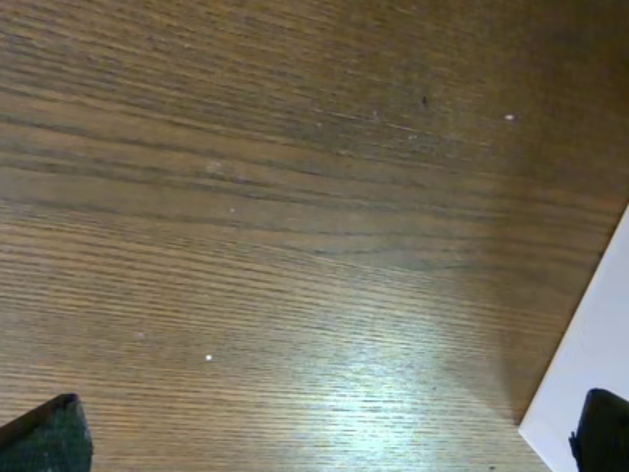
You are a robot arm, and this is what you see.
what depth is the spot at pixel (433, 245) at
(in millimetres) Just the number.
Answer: 182
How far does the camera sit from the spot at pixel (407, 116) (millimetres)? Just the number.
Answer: 163
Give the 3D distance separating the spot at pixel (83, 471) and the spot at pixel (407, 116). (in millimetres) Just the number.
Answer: 129
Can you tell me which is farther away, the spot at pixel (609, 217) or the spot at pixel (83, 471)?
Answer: spot at pixel (609, 217)
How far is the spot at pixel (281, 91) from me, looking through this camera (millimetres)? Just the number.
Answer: 151
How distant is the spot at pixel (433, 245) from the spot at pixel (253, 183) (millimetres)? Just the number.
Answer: 69
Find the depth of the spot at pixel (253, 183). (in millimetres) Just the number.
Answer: 158
